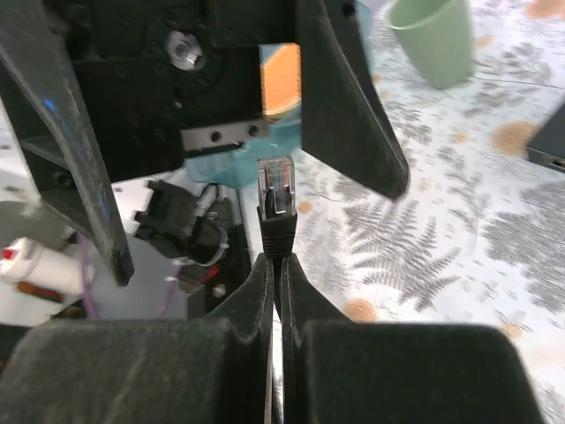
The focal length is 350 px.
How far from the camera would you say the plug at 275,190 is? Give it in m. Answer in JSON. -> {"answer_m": 0.114}
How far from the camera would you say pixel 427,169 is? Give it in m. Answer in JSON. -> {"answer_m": 0.382}
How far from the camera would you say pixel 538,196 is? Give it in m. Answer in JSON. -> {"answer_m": 0.300}
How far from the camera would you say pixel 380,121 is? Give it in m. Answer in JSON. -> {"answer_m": 0.129}
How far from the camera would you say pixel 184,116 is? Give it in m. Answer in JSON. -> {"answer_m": 0.157}
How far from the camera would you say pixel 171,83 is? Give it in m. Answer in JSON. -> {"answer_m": 0.147}
